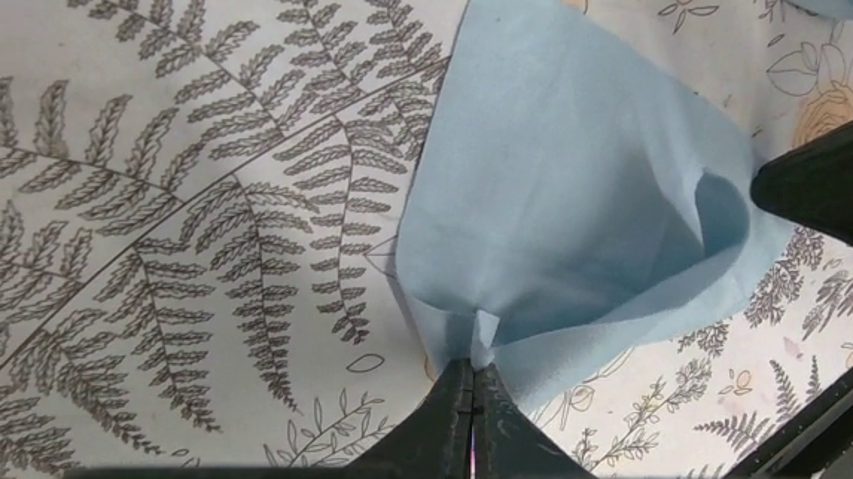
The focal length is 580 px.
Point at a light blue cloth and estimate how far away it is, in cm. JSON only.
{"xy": [581, 226], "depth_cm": 16.6}
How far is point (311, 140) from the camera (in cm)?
12.6
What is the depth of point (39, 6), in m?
0.10
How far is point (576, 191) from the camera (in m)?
0.16
